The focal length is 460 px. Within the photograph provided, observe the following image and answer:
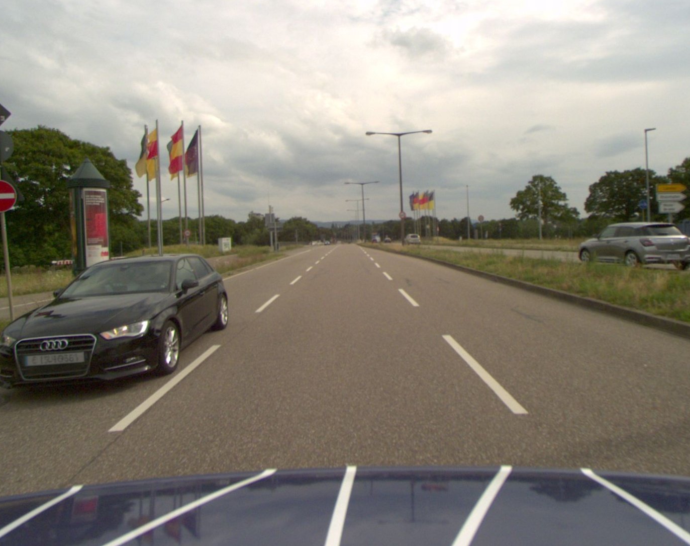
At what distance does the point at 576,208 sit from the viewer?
227ft

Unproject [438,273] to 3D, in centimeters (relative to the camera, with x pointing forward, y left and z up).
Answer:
(1969, -407, 4)

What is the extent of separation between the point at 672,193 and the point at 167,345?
24512 mm

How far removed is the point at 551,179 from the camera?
69.6m

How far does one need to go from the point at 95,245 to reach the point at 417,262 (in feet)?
53.0

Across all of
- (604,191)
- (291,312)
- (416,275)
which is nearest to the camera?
(291,312)

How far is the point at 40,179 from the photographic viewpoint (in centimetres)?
3477

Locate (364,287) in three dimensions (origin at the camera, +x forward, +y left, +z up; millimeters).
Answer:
(15602, -679, -459)

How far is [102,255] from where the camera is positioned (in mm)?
20174

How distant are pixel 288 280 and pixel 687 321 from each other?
13462 millimetres

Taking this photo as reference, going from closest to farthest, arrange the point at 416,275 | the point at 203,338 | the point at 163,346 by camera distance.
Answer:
the point at 163,346, the point at 203,338, the point at 416,275

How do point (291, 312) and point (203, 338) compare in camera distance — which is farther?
point (291, 312)

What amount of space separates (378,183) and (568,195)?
96.2 ft

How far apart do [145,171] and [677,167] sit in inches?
3161

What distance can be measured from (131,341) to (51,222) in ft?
135

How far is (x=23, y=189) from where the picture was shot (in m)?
35.3

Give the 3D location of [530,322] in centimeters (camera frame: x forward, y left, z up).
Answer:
(877, -355, -92)

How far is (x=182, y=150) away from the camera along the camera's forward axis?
220 ft

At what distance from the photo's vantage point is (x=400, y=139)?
38.3m

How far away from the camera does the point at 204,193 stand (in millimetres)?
70507

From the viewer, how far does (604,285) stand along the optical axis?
11.3m

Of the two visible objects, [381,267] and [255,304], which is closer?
[255,304]

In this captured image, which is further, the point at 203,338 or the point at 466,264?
the point at 466,264
